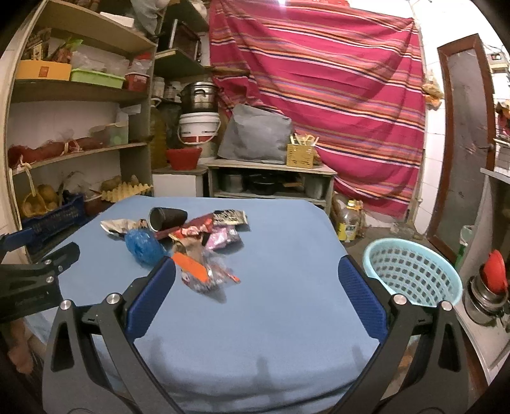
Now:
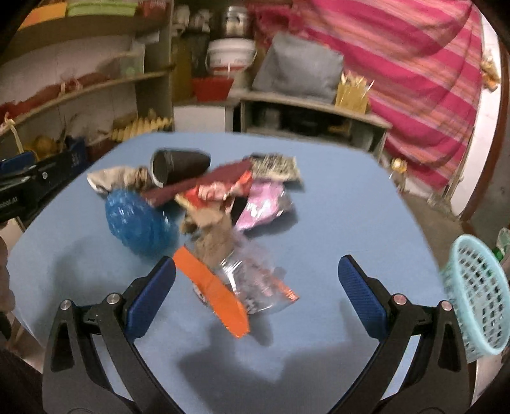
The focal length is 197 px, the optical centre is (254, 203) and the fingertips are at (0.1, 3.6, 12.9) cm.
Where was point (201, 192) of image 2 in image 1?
[183, 231]
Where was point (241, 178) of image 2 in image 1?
[205, 221]
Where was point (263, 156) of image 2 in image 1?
[222, 211]
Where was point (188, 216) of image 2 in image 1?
[178, 241]
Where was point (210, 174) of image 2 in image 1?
[187, 223]
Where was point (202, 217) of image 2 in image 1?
[186, 242]
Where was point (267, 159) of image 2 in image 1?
[224, 213]
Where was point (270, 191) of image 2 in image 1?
[224, 229]
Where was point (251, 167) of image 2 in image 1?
[212, 217]
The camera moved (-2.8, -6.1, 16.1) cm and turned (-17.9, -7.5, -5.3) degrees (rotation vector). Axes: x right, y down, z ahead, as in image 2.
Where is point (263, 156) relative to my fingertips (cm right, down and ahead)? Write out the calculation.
Match in image 1: (222, 211)
Lens distortion: too large to triangulate
Depth ~ 34.5 cm
Right of the camera ~ 1.6 cm
Down from the camera ~ -8.4 cm
Offset = (right, down, depth) - fingertips = (1.6, -8.4, 34.5) - (0.1, 3.6, 12.9) = (1.5, -12.0, 21.6) cm
Would closing now pinch that exact spot? no
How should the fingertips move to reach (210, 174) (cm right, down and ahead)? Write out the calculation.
Match in image 1: (187, 223)
Lens distortion: too large to triangulate
Depth ~ 28.5 cm
Right of the camera = (x - centre x) * depth / focal length = (210 - 254) * 28.5 / 197 = -6.4 cm
Down from the camera = (y - centre y) * depth / focal length = (174 - 203) * 28.5 / 197 = -4.2 cm
Offset = (right, down, depth) - fingertips = (-6.4, -4.2, 28.5) - (0.1, 3.6, 12.9) = (-6.5, -7.8, 15.6) cm
Would closing now pinch that exact spot? no
